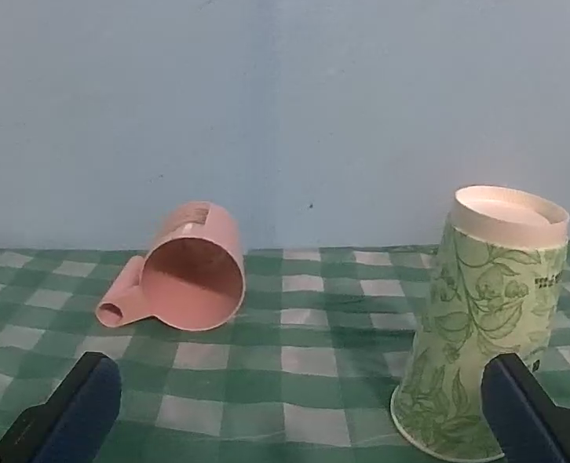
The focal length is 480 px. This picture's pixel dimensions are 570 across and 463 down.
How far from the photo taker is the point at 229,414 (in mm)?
255

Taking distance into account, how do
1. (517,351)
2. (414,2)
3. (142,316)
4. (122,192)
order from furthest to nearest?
(122,192) → (414,2) → (142,316) → (517,351)

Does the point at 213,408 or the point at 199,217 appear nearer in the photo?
the point at 213,408

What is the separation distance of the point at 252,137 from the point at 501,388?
1.210 feet

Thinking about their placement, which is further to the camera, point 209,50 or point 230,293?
point 209,50

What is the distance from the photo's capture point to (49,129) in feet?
1.362

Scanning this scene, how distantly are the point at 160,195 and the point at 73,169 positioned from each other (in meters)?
0.091

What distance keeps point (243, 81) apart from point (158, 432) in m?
0.303

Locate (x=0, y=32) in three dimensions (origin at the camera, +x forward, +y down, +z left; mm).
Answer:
(376, -189, 275)

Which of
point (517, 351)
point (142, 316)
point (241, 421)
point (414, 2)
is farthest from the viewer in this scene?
point (414, 2)

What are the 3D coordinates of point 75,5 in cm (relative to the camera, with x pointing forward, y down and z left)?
(37.7, -20.5, 19.3)

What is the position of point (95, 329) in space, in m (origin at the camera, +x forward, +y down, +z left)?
(0.325, 0.071, 0.137)

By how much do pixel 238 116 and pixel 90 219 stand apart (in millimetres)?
177

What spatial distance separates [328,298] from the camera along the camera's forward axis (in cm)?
38.7

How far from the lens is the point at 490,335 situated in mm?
201

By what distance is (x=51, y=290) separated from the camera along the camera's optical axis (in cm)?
37.2

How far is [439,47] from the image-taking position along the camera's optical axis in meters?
0.417

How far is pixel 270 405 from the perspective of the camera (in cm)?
26.5

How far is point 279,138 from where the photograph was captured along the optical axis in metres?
0.439

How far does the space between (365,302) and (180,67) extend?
260mm

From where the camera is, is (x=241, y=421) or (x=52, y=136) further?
(x=52, y=136)

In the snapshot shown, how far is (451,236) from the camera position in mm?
214

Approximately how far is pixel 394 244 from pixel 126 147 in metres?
0.282
